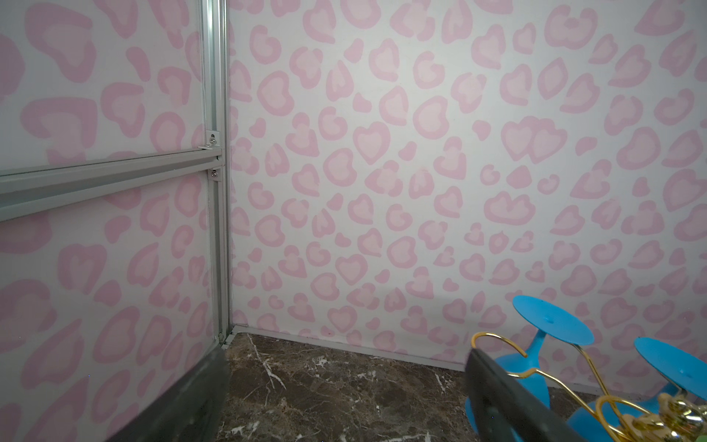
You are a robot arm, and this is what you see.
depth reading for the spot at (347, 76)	46 cm
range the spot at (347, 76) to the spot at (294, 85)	10 cm
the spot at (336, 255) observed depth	56 cm
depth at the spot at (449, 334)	60 cm
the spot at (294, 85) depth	47 cm
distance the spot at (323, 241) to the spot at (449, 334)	38 cm
